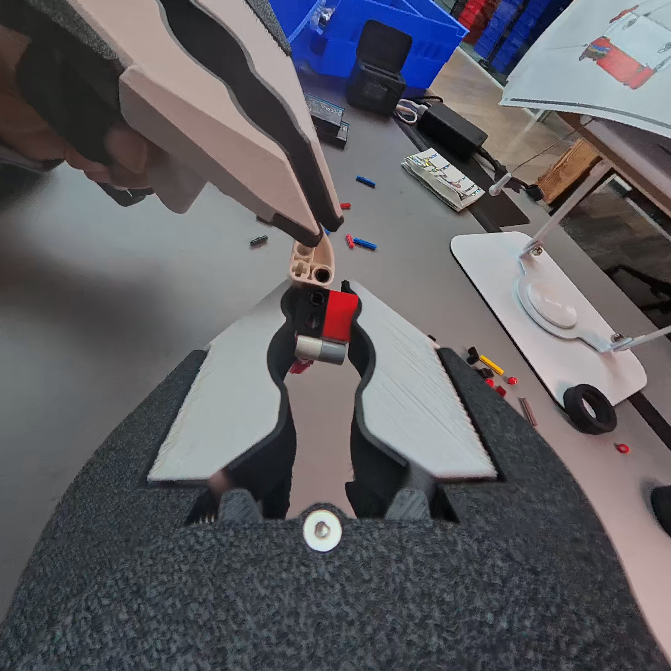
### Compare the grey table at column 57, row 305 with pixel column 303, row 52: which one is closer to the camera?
The grey table at column 57, row 305

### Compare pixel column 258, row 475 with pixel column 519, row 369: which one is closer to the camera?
Pixel column 258, row 475

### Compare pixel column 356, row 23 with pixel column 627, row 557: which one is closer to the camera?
Pixel column 627, row 557

